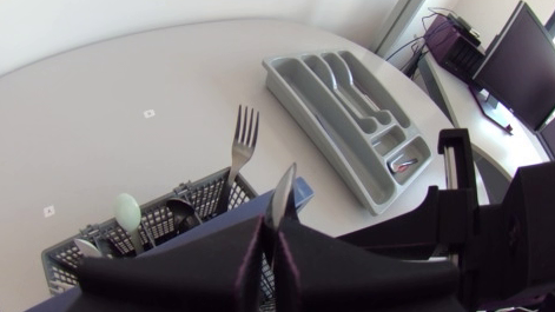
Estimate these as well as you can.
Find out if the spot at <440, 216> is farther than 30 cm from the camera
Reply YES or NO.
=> NO
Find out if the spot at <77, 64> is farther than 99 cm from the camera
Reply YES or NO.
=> NO
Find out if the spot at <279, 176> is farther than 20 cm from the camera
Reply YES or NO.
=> YES
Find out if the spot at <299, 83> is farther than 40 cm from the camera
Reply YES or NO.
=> YES
